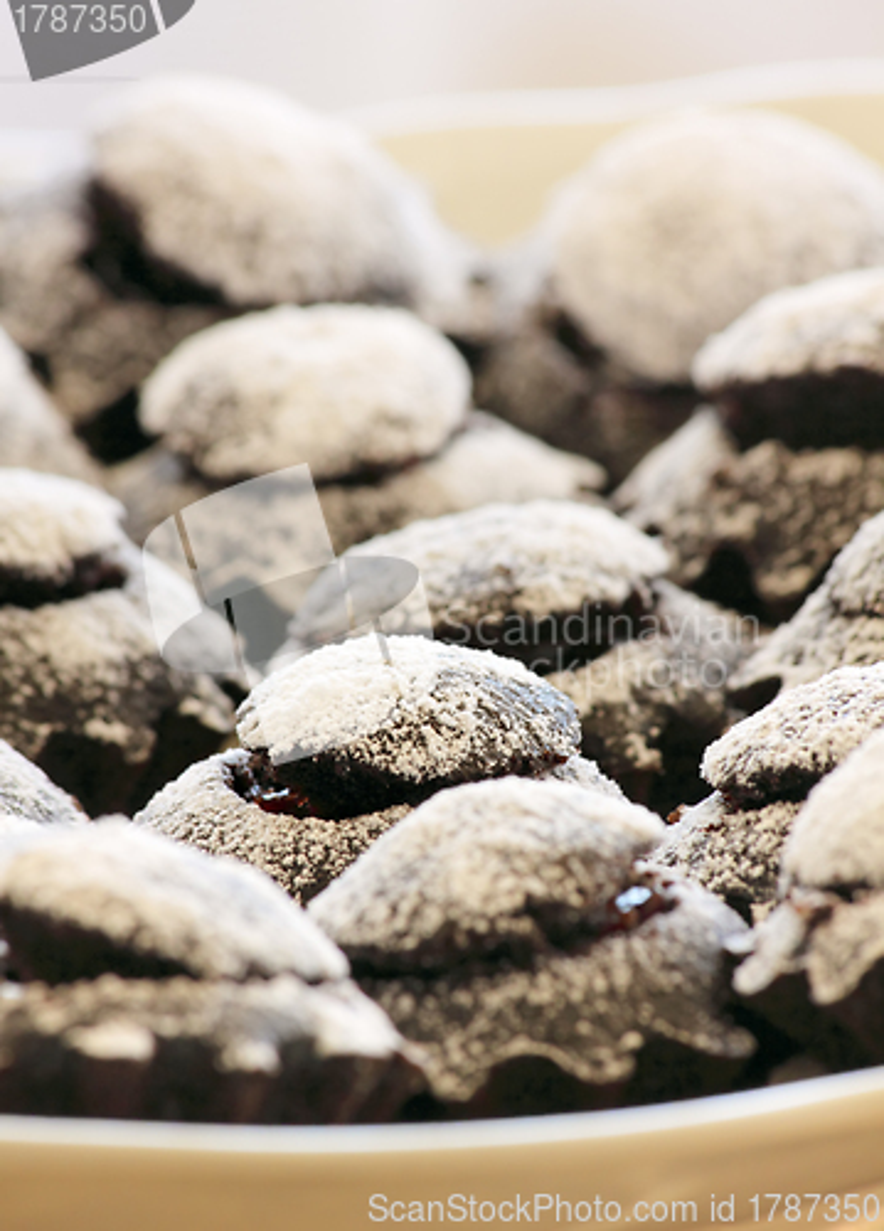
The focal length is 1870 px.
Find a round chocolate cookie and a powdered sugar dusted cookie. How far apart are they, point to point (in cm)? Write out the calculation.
Round chocolate cookie: at (284, 823), depth ≈ 25.9 cm
Powdered sugar dusted cookie: at (533, 949), depth ≈ 21.6 cm
Gap in the image plane ≈ 3.4 cm
Depth gap = 25.9 - 21.6 = 4.3 cm
Distance = √(gap in the image plane² + depth gap²) = √(3.4² + 4.3²) = 5.5 cm
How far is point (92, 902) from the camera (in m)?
0.202
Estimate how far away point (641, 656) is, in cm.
32.4
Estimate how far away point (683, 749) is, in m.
0.318
